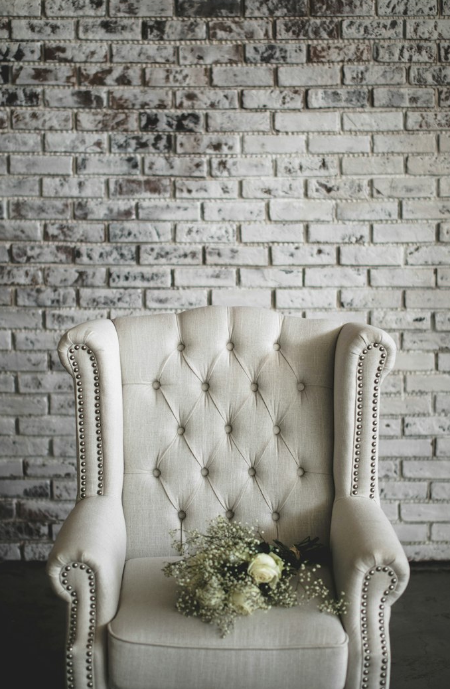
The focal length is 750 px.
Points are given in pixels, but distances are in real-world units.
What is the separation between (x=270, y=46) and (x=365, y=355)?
136 centimetres

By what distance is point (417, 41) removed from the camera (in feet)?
8.73

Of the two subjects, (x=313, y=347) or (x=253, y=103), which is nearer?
(x=313, y=347)

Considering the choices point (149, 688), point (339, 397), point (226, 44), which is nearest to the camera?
point (149, 688)

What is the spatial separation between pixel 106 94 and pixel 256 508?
1.58m

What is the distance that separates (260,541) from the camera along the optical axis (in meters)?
1.72

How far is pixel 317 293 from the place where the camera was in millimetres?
2700

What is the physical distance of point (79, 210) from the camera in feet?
8.81

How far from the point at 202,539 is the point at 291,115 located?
1568 millimetres

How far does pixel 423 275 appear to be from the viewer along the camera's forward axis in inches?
106

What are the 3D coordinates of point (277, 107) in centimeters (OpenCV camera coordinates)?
(19, -83, 267)

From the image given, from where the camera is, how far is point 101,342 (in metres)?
1.83

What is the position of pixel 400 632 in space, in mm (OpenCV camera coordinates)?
(542, 888, 2271)

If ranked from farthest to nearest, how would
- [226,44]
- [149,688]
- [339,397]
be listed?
[226,44]
[339,397]
[149,688]

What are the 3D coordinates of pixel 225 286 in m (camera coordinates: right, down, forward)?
(0.00, -0.21, 2.70)

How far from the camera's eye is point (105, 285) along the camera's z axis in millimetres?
2705

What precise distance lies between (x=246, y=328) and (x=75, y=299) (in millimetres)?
946

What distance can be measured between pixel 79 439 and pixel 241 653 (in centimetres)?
66

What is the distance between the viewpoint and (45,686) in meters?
1.96

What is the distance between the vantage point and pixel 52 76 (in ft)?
8.76

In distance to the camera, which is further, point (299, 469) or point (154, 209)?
point (154, 209)

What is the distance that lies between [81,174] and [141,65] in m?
0.43

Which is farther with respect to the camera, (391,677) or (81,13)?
(81,13)
